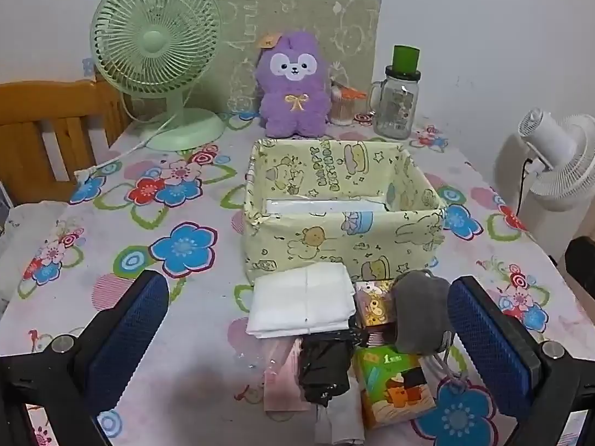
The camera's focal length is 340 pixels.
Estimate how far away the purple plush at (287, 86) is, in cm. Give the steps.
True size ~ 12.1 cm
Opposite edges: (262, 89), (324, 82)
Size in pixels = sqrt((324 - 262)**2 + (89 - 82)**2) = 62 px
Distance = focal length * true size / size in pixels = 340 * 12.1 / 62 = 66.4 cm
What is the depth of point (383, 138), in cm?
66.6
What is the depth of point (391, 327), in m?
0.298
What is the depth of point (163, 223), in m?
0.413
